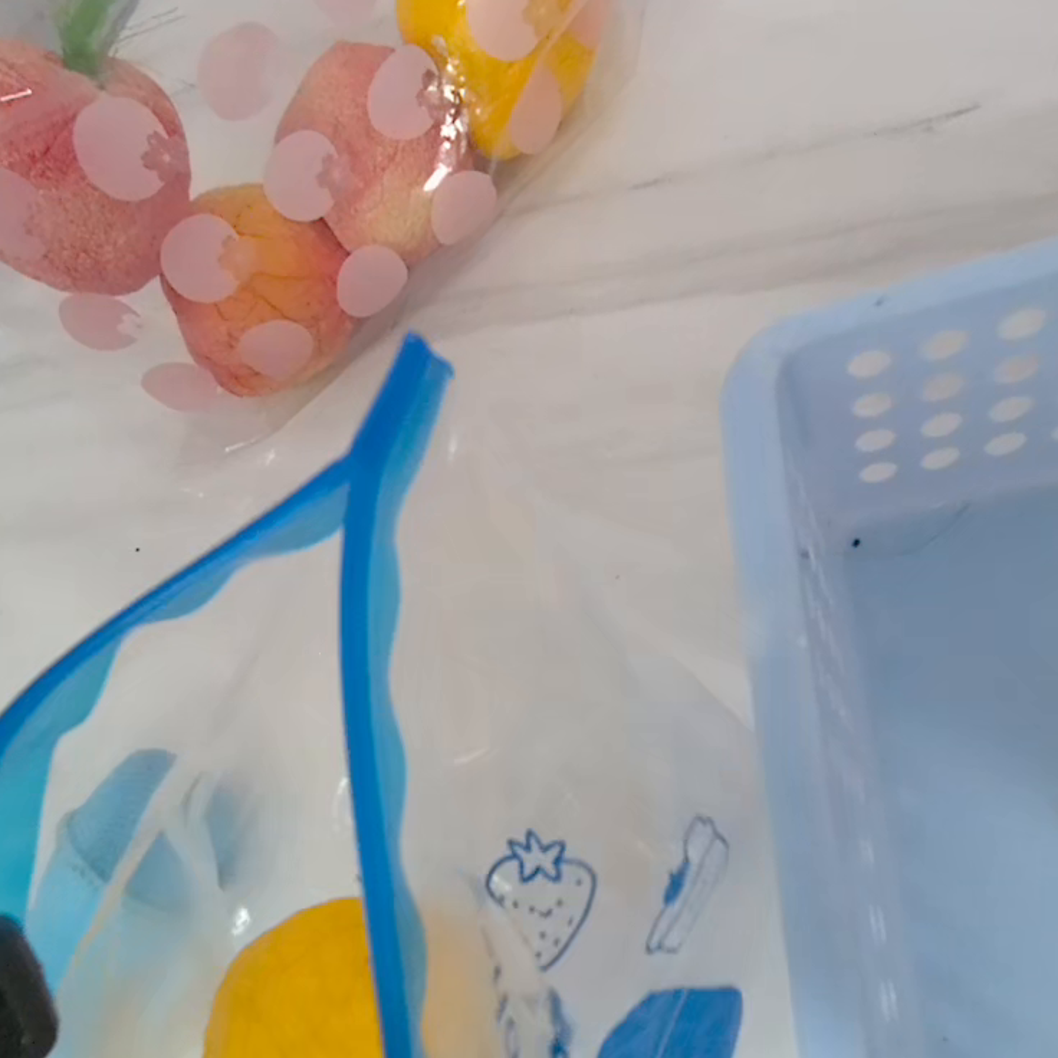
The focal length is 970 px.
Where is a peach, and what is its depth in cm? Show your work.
Location: (252, 268)
Edge pixels: (220, 189), (301, 381)
Apparent size = sqrt((301 - 220)**2 + (381 - 189)**2) = 208 px
Actual size ~ 6.0 cm
Depth = focal length * actual size / apparent size = 970 * 6.0 / 208 = 28.0 cm
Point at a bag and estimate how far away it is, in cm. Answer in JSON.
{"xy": [233, 52], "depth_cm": 25.9}
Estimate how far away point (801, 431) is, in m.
0.213
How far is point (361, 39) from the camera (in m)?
0.271
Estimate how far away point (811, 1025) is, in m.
0.161
